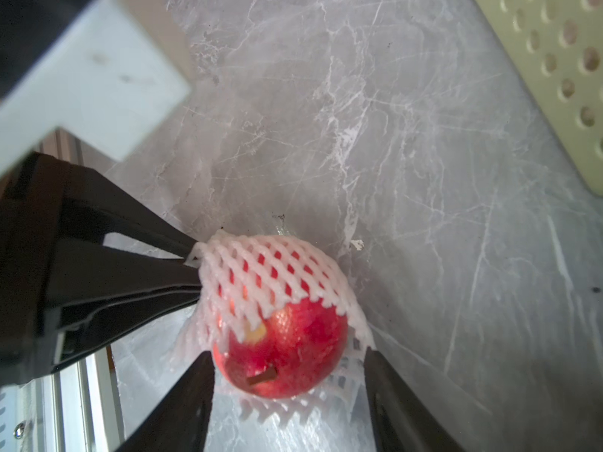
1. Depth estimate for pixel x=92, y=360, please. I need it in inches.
7.8 inches
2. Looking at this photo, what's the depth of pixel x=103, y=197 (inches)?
4.0 inches
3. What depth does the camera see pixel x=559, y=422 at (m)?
0.113 meters
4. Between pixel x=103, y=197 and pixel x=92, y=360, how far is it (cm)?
17.0 centimeters
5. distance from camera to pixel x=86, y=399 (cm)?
19.0 centimeters
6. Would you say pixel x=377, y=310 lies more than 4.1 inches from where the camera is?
Yes
